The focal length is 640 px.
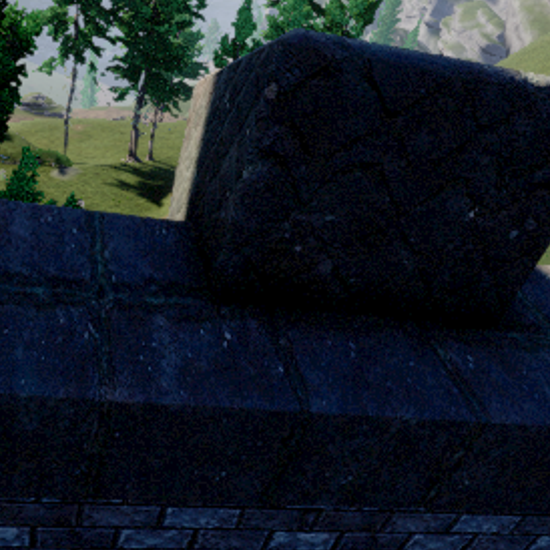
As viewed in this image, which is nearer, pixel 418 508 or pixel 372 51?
pixel 372 51

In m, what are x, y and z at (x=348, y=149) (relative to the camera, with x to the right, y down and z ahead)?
(0.23, -0.41, 2.46)

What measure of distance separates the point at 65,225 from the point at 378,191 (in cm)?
132

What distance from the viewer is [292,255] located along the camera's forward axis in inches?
104

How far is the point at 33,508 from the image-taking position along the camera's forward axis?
2200 mm

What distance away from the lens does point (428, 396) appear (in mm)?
2504

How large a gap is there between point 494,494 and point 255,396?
125 centimetres

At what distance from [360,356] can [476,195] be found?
73cm

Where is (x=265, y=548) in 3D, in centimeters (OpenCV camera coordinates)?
(-3, 120, 267)

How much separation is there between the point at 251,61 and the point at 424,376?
1333mm

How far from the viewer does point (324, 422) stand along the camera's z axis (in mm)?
2287

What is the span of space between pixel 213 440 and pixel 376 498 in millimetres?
823

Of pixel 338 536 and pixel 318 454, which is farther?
pixel 338 536

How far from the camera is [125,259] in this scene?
2.73 m

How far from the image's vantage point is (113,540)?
2.41 metres

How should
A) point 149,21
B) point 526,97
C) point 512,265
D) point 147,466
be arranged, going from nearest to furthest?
point 147,466 < point 526,97 < point 512,265 < point 149,21

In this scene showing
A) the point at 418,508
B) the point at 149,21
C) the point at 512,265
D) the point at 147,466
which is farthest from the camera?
the point at 149,21

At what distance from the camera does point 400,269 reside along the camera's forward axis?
281 centimetres

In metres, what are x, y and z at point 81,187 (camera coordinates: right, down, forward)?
(-10.46, -4.52, 34.83)

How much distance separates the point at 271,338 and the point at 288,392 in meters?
0.32

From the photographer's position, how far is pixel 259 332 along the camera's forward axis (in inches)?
101

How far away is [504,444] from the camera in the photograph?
102 inches

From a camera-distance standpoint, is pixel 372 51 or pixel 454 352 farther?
pixel 454 352
